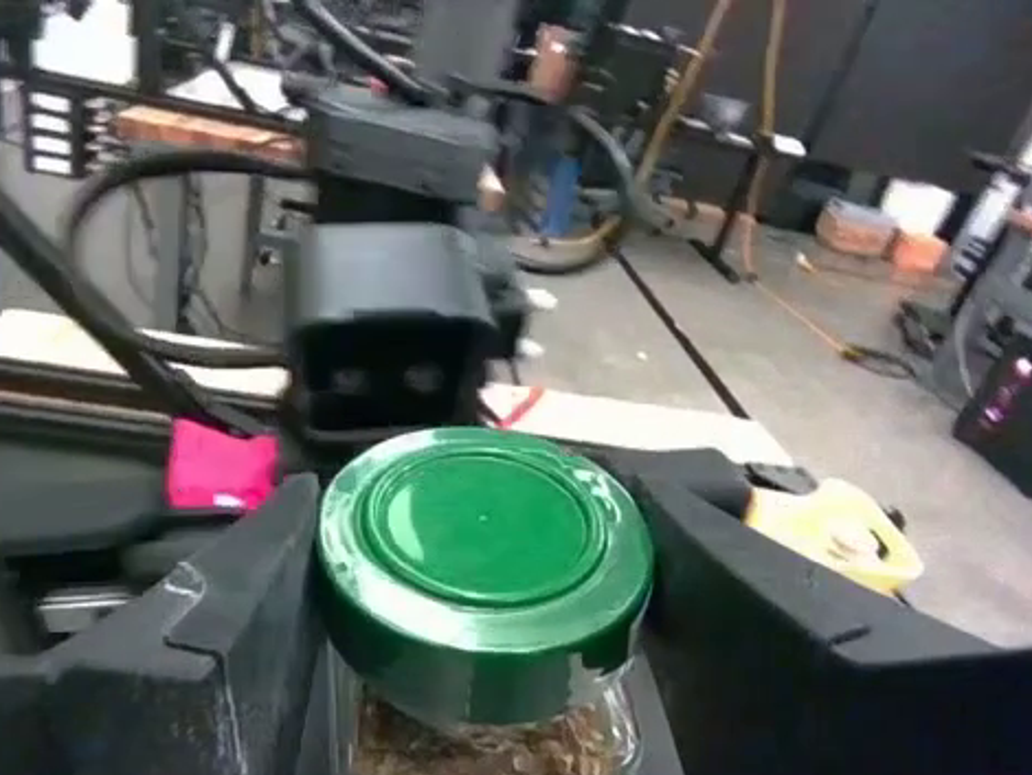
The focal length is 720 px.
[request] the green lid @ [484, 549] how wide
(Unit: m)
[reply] Roughly 0.039 m.
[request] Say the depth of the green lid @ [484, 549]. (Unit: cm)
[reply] Roughly 8.6 cm.
